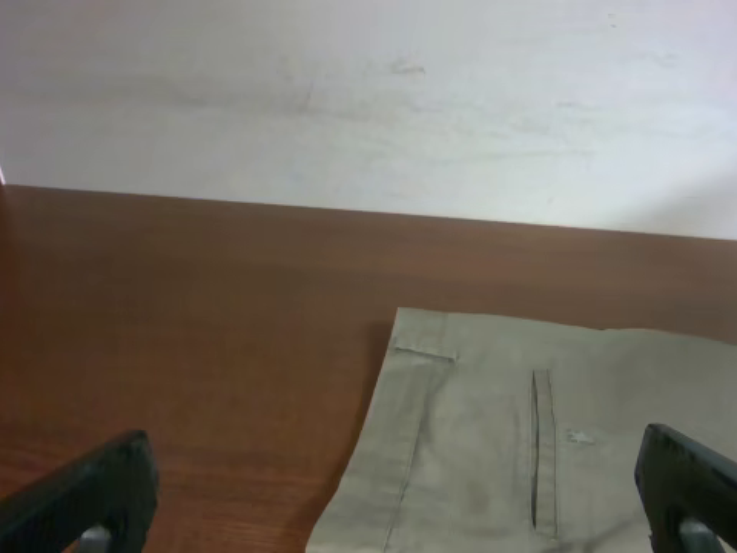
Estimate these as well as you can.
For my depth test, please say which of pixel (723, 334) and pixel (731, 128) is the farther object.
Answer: pixel (731, 128)
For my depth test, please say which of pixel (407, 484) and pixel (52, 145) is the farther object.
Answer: pixel (52, 145)
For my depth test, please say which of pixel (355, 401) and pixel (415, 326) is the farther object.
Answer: pixel (415, 326)
